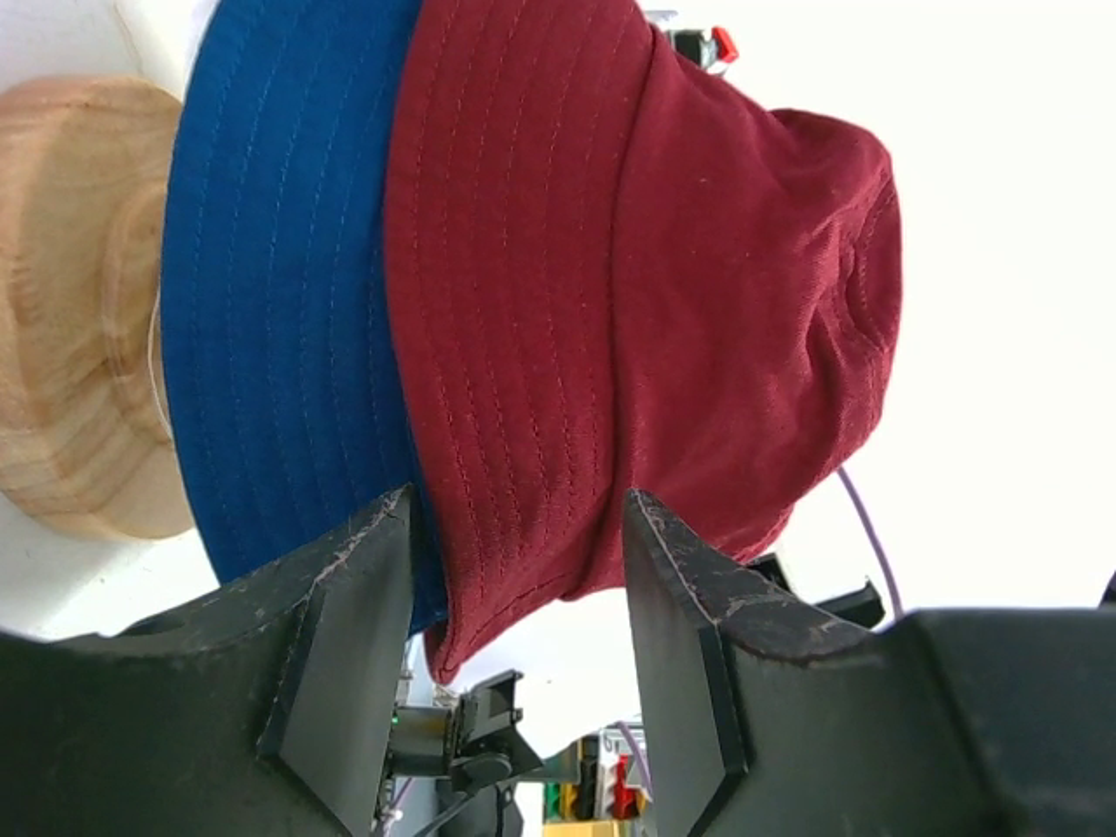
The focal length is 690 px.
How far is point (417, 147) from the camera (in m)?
0.143
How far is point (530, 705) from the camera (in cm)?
61.8
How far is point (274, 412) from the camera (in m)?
0.146
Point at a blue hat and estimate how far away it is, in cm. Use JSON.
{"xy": [281, 297], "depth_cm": 14.2}
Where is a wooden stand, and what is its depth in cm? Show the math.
Location: (79, 314)
Endpoints: (96, 77), (96, 537)
Size in pixels = 537 − 77 = 460 px
True size ≈ 13.3 cm
Depth = focal length × true size / size in pixels = 690 × 13.3 / 460 = 19.9 cm
